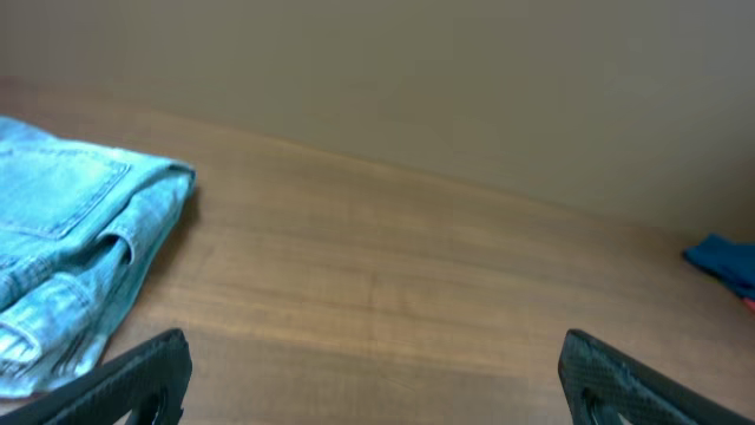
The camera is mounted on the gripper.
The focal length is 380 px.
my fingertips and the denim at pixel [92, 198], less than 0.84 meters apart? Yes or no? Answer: yes
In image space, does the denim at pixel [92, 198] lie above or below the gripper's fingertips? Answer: above
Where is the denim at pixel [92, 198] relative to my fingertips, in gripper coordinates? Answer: 0.250 meters left; 0.062 meters down; 0.232 meters forward
